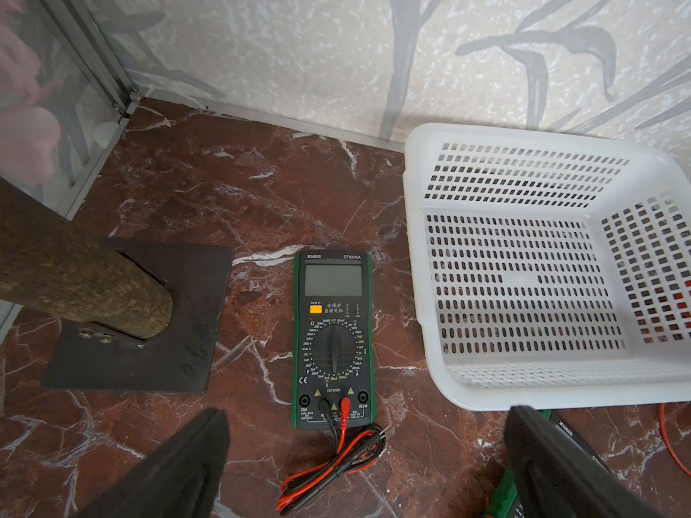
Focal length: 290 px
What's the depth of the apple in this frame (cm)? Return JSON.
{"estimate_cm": null}
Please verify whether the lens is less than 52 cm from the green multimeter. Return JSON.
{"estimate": true}
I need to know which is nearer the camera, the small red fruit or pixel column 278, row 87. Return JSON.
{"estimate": null}
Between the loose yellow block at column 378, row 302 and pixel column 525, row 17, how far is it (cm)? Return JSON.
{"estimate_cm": null}
